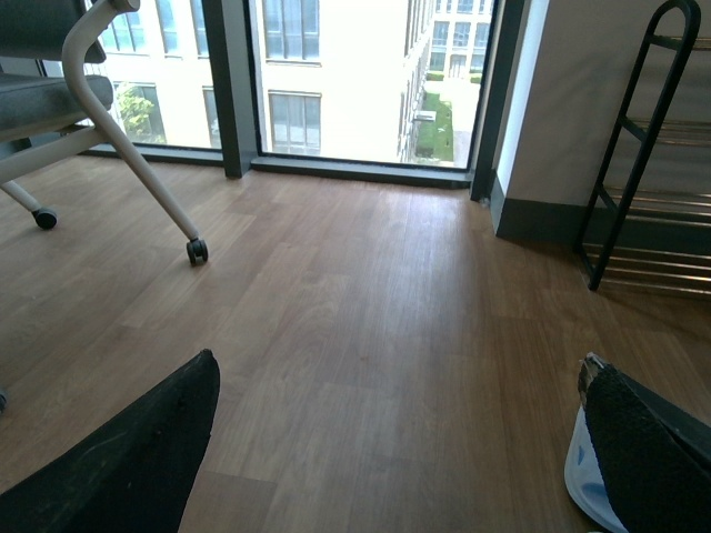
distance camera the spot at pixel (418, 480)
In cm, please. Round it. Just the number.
58
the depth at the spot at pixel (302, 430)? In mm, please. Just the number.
637
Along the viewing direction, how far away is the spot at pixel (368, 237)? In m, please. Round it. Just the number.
1.13
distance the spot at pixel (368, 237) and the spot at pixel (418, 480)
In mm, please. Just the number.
661
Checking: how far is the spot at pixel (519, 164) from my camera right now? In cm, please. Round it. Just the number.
109
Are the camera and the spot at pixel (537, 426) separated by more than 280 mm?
yes
